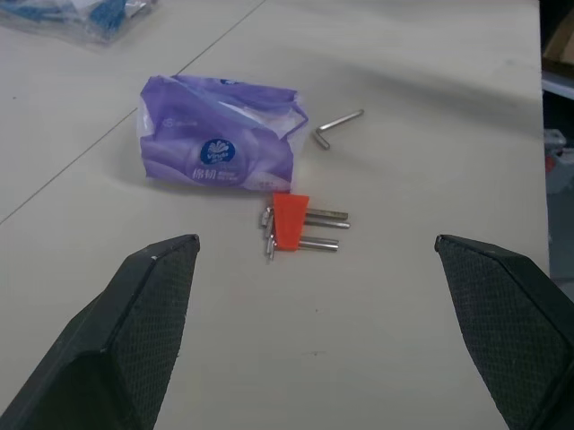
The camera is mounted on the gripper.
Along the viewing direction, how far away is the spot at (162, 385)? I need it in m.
It's roughly 0.075m from the lens.

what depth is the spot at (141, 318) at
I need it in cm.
The depth is 6.6cm.

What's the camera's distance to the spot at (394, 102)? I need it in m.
Close to 0.384m.

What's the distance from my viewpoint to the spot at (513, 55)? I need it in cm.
About 48.8cm.

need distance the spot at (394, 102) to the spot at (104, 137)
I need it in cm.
I get 29.4cm.

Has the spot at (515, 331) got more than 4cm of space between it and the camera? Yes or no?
yes

